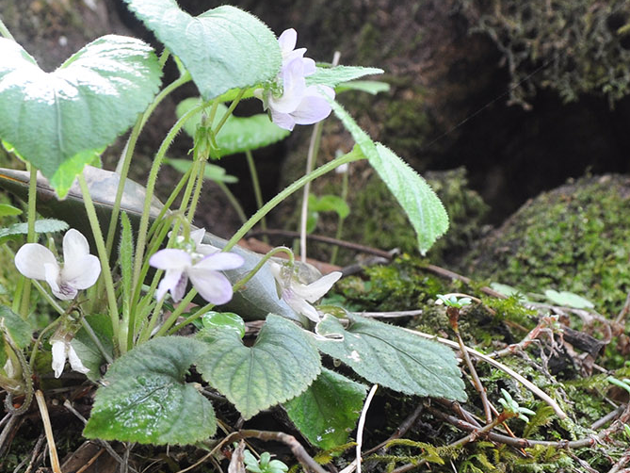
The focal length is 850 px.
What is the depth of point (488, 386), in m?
0.197
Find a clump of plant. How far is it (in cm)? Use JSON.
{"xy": [68, 285], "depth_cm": 17.2}
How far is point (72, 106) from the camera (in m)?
0.141
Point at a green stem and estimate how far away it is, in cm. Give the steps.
Position in the image: (103, 258)
Edges: (81, 172), (123, 351)
Apparent size = √((123 - 81)² + (351 - 172)²) = 184 px
Actual size ≈ 3.8 cm
Depth = focal length · actual size / apparent size = 850 · 3.8 / 184 = 17.6 cm
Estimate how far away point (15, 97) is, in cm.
14.0
